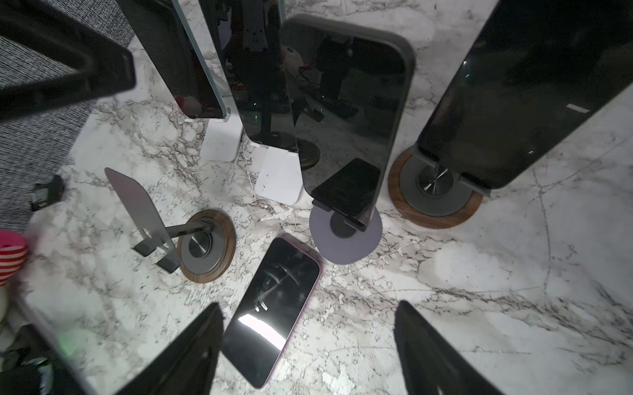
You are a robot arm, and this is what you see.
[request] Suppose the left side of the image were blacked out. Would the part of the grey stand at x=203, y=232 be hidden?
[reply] yes
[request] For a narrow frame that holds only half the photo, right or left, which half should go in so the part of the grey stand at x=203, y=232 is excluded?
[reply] right
